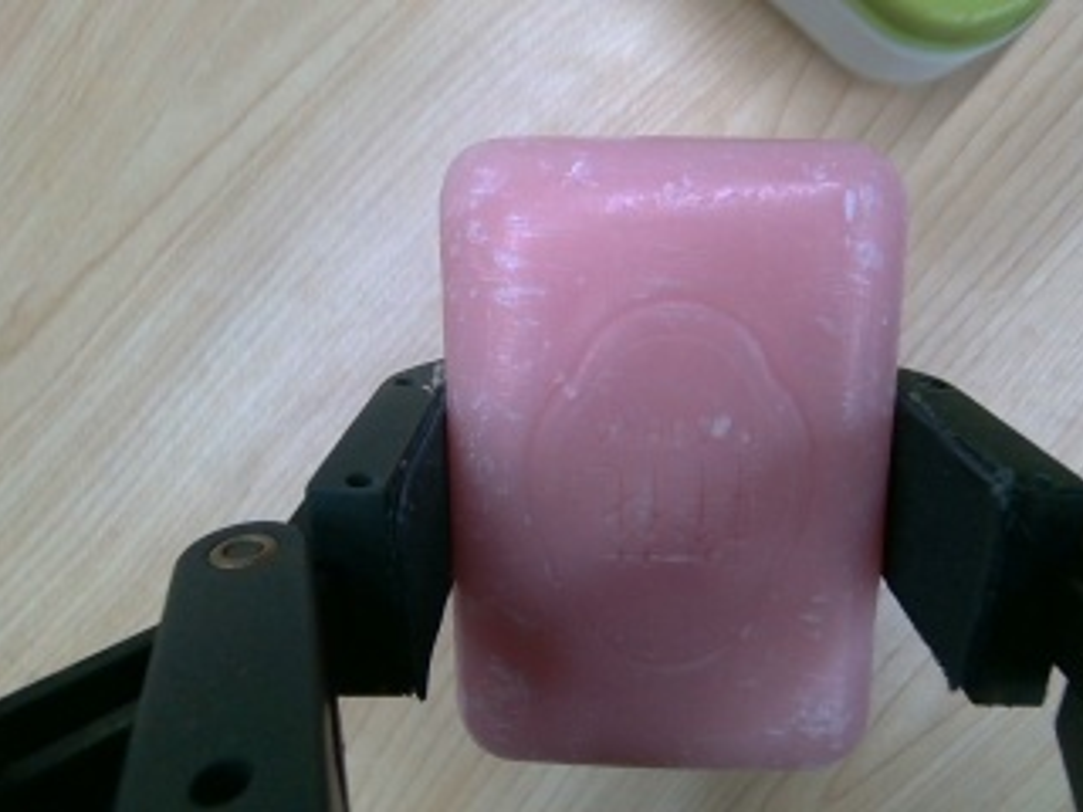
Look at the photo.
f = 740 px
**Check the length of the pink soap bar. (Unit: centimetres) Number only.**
6.6

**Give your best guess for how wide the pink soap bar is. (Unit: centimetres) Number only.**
4.5

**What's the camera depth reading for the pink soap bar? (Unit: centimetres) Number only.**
7.0

